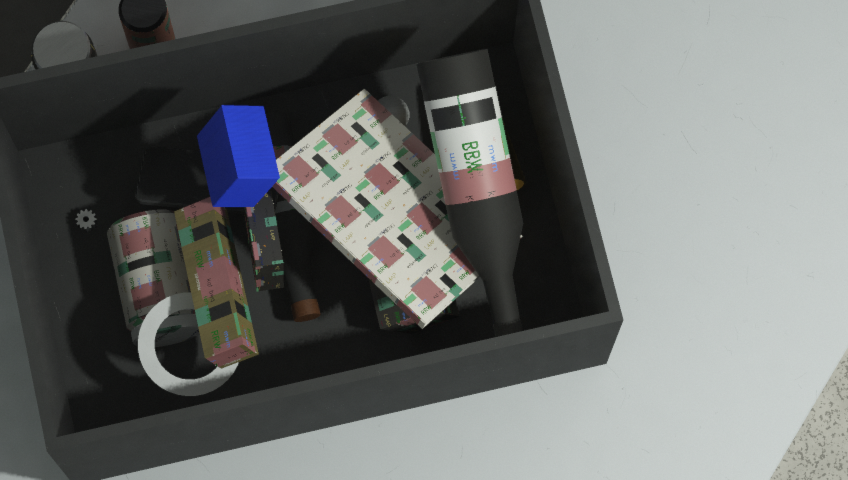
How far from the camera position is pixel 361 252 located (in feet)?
8.552

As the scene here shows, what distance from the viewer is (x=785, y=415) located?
2756 mm

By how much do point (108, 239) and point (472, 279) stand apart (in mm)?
417

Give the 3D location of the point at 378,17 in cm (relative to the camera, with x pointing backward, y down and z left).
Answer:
(-267.4, -23.8, 4.9)

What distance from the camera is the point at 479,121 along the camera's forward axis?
8.451ft

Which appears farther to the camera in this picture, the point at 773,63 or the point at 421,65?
the point at 773,63

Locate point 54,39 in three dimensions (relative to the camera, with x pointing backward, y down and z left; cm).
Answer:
(-272.2, -21.8, 40.2)

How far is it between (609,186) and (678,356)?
0.209 m

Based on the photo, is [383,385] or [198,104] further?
[198,104]

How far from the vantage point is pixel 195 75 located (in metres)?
2.716

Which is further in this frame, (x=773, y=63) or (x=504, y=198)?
(x=773, y=63)

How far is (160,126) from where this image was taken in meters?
2.831

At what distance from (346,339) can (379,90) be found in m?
0.292

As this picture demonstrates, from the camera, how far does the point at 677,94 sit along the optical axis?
2849mm

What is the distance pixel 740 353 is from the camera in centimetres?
277.3

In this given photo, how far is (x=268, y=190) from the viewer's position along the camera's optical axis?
2728 mm

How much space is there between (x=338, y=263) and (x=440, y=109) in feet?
0.950
